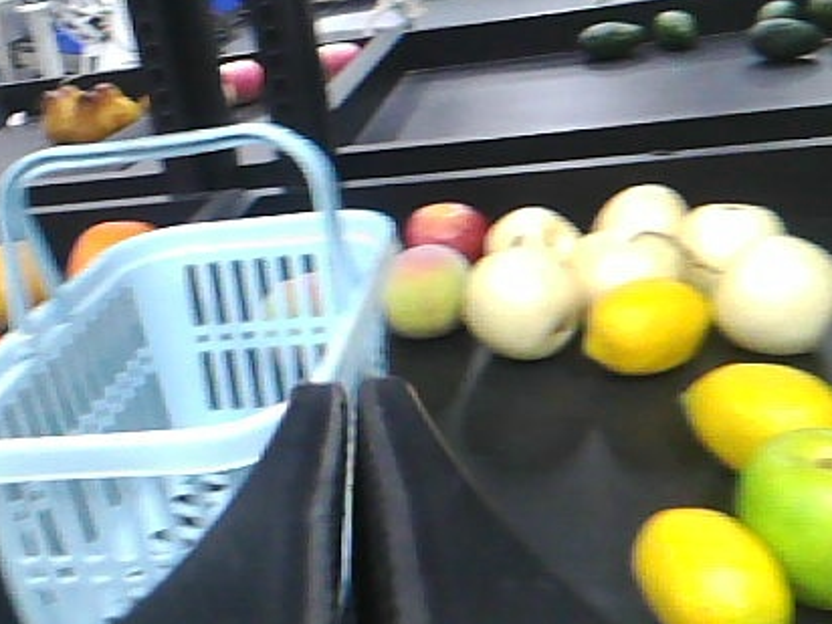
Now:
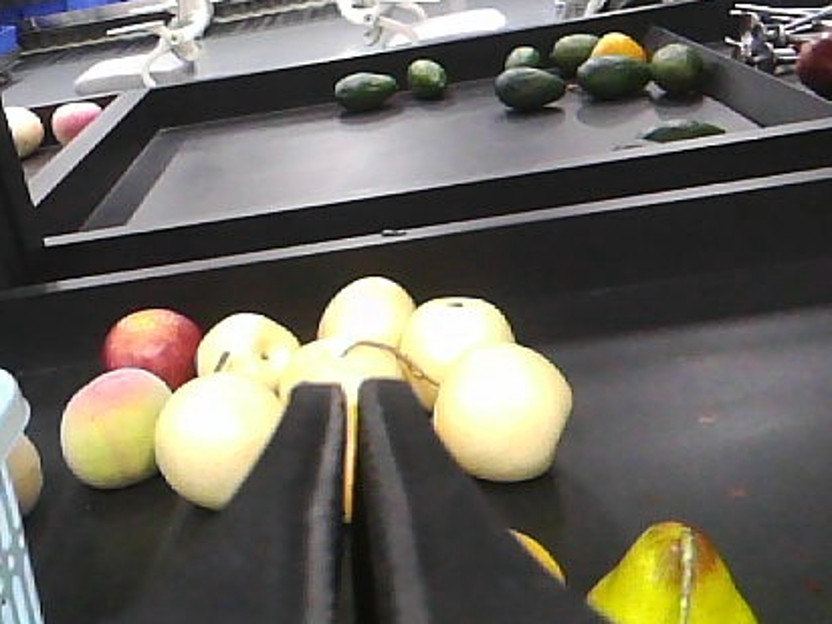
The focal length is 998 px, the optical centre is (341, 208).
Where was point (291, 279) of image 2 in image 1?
[564, 186]
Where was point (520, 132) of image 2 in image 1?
[776, 78]
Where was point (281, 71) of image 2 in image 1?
[527, 19]
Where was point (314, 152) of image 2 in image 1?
[564, 91]
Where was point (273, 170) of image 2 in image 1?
[527, 104]
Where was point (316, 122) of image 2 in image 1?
[559, 67]
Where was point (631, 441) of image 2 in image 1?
out of view
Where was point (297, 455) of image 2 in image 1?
on the gripper
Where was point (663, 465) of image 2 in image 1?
out of view
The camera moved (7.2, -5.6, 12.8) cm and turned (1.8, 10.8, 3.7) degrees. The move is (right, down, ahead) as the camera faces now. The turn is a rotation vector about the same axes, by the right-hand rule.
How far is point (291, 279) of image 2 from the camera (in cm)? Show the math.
In image 1: (564, 186)
Lens distortion: small
Corrected for the turn = (564, 186) rotated by (-1.8, -10.8, -3.7) degrees = (372, 210)
Disparity in x = 372 - 291 = 81 px
Pixels from centre = 372 - 341 = 31 px
Depth = (focal length · move right - pixels from centre · move ahead) / disparity = (998 · 7.2 - 31 · 12.8) / 81 = (7185.6 - 396.8) / 81 = 6788.8 / 81 = 83.8 cm
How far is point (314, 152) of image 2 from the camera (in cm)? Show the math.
In image 1: (564, 91)
Lens distortion: small
Corrected for the turn = (564, 91) rotated by (-1.8, -10.8, -3.7) degrees = (365, 117)
Disparity in x = 365 - 314 = 51 px
Pixels from centre = 365 - 341 = 24 px
Depth = (focal length · move right - pixels from centre · move ahead) / disparity = (998 · 7.2 - 24 · 12.8) / 51 = (7185.6 - 307.2) / 51 = 6878.4 / 51 = 134.9 cm
